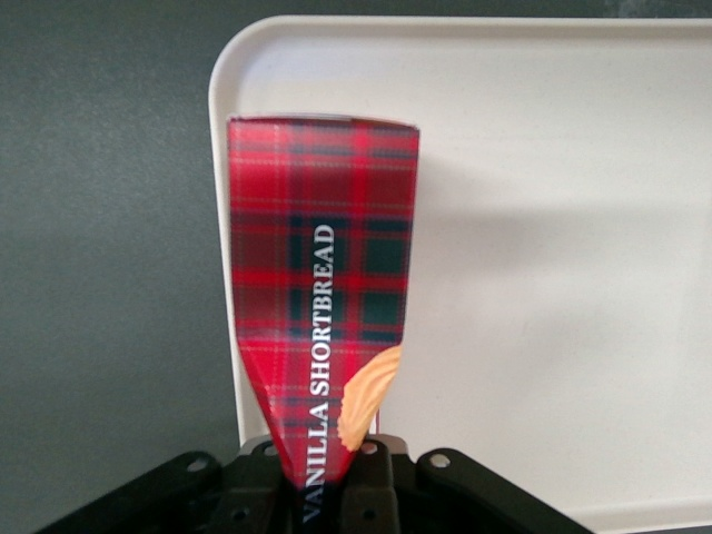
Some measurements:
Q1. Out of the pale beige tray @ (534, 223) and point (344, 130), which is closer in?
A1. point (344, 130)

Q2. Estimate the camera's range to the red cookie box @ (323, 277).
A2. 91 mm

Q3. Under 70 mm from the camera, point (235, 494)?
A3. no

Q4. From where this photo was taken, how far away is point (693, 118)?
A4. 208 mm

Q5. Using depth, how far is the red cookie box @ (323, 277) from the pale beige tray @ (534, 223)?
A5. 154 mm

